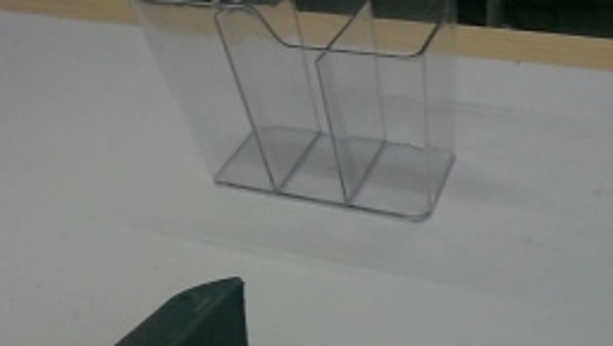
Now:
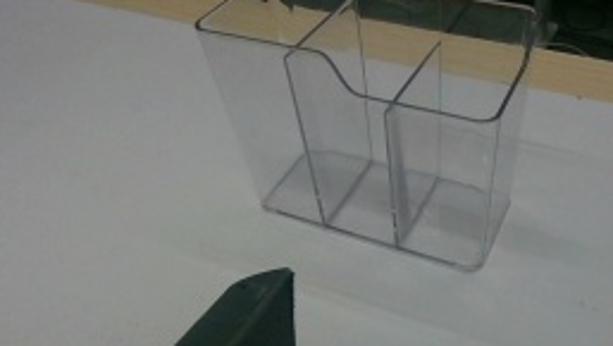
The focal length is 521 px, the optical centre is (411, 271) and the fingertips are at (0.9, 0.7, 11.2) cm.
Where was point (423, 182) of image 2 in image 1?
[369, 146]
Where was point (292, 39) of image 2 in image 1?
[223, 0]
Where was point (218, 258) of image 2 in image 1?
[172, 232]
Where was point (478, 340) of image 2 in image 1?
[429, 281]
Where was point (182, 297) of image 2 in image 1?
[136, 270]
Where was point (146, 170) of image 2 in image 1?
[98, 160]
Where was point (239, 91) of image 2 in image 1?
[178, 62]
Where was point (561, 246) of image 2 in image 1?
[506, 193]
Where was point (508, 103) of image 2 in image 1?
[433, 39]
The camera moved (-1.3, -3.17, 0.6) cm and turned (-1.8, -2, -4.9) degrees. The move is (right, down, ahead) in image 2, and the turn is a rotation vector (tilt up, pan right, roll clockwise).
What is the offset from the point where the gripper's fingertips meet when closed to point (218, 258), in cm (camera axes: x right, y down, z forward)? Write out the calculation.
In image 1: (172, 232)
Lens distortion: small
Corrected for the turn = (172, 232) rotated by (1.8, 2, 4.9) degrees = (198, 197)
Disparity in y = 197 - 258 = -61 px
Pixels from centre = 197 - 271 = -74 px
Depth = (focal length * move down - pixels from centre * move ahead) / disparity = (521 * (-3.17) - (-74) * 0.6) / (-61) = (-1651.57 - (-44.4)) / (-61) = -1607.17 / (-61) = 26.3 cm
Right of the camera = (x - centre x) * depth / focal length = (218 - 411) * 26.3 / 521 = -9.7 cm
Down from the camera = (y - centre y) * depth / focal length = (258 - 271) * 26.3 / 521 = -0.7 cm
Offset = (right, down, depth) - fingertips = (-9.7, -0.7, 26.3) - (0.9, 0.7, 11.2) = (-10.6, -1.4, 15.1) cm
Would closing now pinch that exact spot? no
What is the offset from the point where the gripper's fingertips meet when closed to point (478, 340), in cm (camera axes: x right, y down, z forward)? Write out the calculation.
In image 1: (429, 281)
Lens distortion: small
Corrected for the turn = (429, 281) rotated by (1.8, 2, 4.9) degrees = (447, 267)
Disparity in y = 267 - 340 = -73 px
Pixels from centre = 267 - 271 = -4 px
Depth = (focal length * move down - pixels from centre * move ahead) / disparity = (521 * (-3.17) - (-4) * 0.6) / (-73) = (-1651.57 - (-2.4)) / (-73) = -1649.17 / (-73) = 22.6 cm
Right of the camera = (x - centre x) * depth / focal length = (478 - 411) * 22.6 / 521 = 2.9 cm
Down from the camera = (y - centre y) * depth / focal length = (340 - 271) * 22.6 / 521 = 3.0 cm
Offset = (right, down, depth) - fingertips = (2.9, 3.0, 22.6) - (0.9, 0.7, 11.2) = (2.0, 2.3, 11.4) cm
Would closing now pinch that exact spot? no
